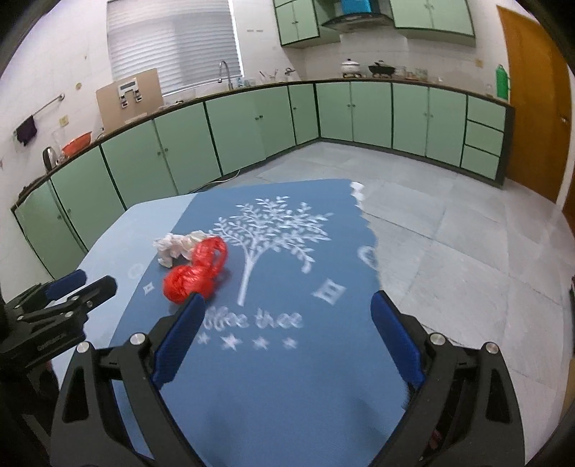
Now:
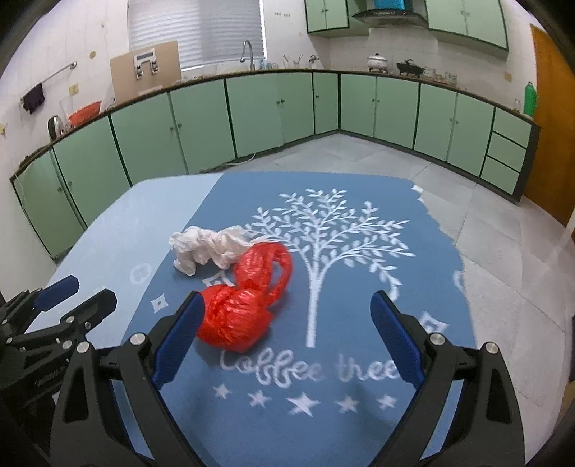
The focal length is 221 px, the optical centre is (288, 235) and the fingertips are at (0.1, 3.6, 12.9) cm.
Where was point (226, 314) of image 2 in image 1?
[183, 281]
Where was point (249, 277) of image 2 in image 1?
[198, 259]
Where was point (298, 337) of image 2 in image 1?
[232, 298]
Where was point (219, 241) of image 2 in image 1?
[186, 241]
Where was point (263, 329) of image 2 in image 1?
[208, 292]
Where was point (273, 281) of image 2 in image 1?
[215, 261]
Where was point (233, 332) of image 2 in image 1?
[187, 292]
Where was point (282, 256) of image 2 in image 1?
[220, 245]
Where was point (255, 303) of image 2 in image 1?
[201, 274]
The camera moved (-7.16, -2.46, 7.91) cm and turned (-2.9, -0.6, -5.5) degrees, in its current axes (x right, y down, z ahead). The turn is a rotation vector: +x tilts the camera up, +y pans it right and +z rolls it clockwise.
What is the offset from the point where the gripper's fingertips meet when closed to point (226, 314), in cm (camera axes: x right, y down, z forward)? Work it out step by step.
Match in image 1: (183, 281)
Lens distortion: large, but it mostly cancels out here
With the camera's turn undone = (183, 281) rotated by (2.9, 0.6, 5.5) degrees = (183, 259)
Parallax in y = 259 − 314 = -55 px
Pixels from centre = 259 − 235 = 24 px
Depth = (focal length × move down − pixels from centre × move ahead) ÷ parallax = (221 × (-2.46) − 24 × 7.91) ÷ (-55) = (-543.66 − 189.84) ÷ (-55) = -733.5 ÷ (-55) = 13.3 cm
Right of the camera ≈ -4.0 cm
Down from the camera ≈ 5.2 cm
Offset = (right, down, depth) − fingertips = (-4.0, 5.2, 13.3) − (0.1, 3.6, 12.9) = (-4.1, 1.6, 0.4) cm
Between the fingers? maybe
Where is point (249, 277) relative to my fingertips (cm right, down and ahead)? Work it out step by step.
Match in image 1: (198, 259)
Lens distortion: too large to triangulate
Estimated depth ≈ 15.3 cm
Right of the camera = (x − centre x) × depth ÷ focal length = (249 − 288) × 15.3 ÷ 221 = -2.7 cm
Down from the camera = (y − centre y) × depth ÷ focal length = (277 − 235) × 15.3 ÷ 221 = 2.9 cm
Offset = (right, down, depth) − fingertips = (-2.7, 2.9, 15.3) − (0.1, 3.6, 12.9) = (-2.8, -0.7, 2.4) cm
Between the fingers? no
